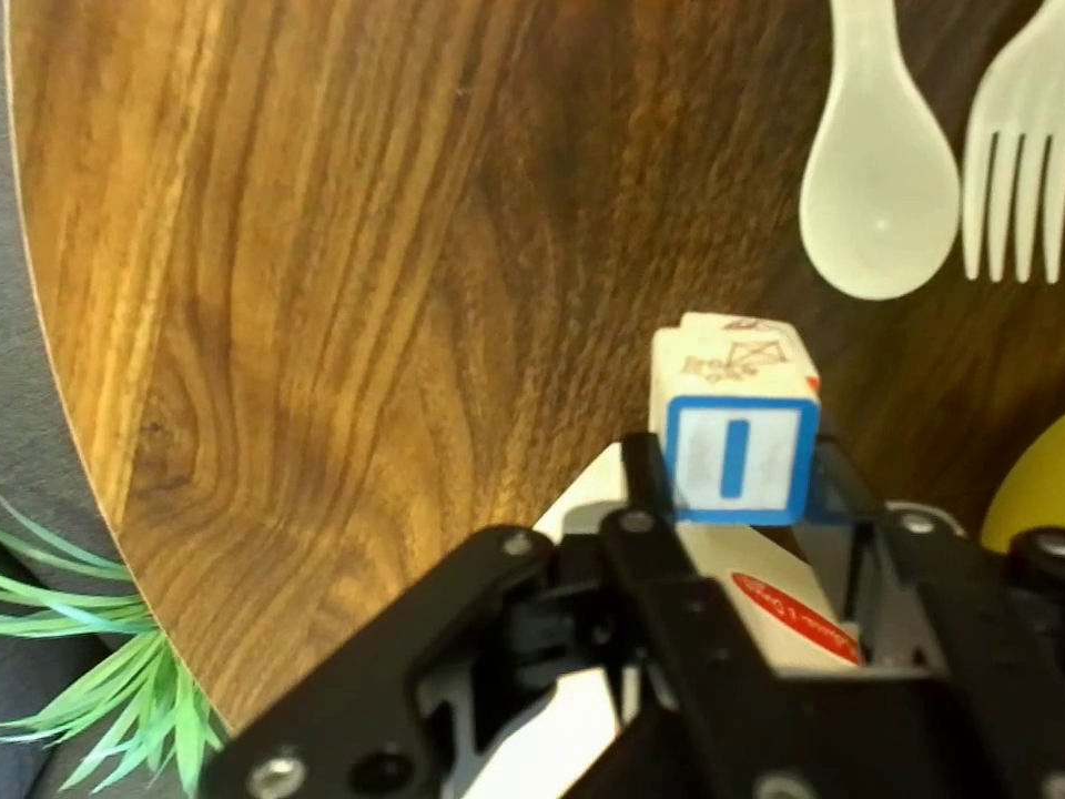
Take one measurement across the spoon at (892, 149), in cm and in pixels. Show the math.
True span ≈ 3.2 cm
Edges: (811, 149), (950, 149)
Span in the image = 950 − 811 = 139 px
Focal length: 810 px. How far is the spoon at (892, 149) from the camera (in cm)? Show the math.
Distance = focal length × true span / span in the image = 810 × 3.2 / 139 = 18.6 cm
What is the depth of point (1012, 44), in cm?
17.9
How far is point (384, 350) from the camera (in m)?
0.223
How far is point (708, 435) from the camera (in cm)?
15.2
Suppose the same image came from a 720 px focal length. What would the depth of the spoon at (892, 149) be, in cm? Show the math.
Distance = focal length × true span / span in the image = 720 × 3.2 / 139 = 16.6 cm
